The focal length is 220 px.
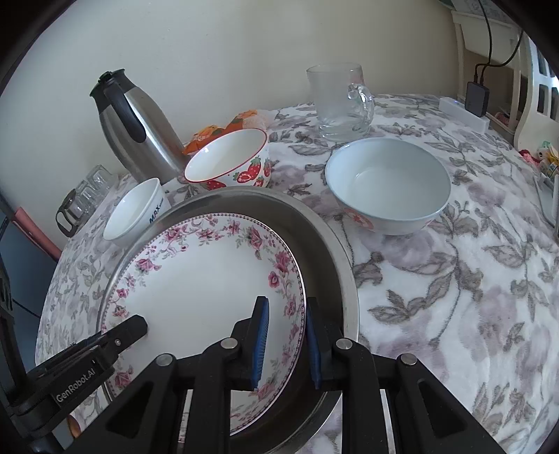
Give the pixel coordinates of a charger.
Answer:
(476, 94)

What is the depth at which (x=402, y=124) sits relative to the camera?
284 mm

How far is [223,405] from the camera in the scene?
0.156 feet

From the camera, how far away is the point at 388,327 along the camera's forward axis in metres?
0.14

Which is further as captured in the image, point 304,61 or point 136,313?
point 304,61

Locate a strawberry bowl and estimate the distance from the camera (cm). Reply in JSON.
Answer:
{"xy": [229, 162], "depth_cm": 29.7}

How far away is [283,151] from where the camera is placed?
0.30 meters

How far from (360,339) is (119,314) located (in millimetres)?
215

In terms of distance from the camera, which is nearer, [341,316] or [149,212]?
[341,316]

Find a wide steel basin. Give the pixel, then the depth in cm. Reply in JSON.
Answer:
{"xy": [328, 244], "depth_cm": 13.2}

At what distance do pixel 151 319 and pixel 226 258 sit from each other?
0.319 feet

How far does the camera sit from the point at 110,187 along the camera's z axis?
0.50m

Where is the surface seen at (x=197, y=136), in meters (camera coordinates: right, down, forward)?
(-0.174, -0.222, 0.368)

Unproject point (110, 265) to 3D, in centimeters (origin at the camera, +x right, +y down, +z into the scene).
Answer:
(-30.6, 3.4, 29.0)

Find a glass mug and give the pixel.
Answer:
[340,101]

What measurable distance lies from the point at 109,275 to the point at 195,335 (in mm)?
255

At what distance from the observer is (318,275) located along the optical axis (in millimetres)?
128

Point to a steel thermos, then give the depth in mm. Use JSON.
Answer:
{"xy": [135, 124], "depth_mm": 232}

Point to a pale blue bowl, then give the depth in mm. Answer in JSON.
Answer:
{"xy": [387, 183], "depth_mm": 191}

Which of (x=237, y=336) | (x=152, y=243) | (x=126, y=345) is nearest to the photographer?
(x=237, y=336)

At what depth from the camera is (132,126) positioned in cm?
23.2

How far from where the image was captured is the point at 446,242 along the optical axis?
0.16 m

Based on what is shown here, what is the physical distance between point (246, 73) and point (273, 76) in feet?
0.22
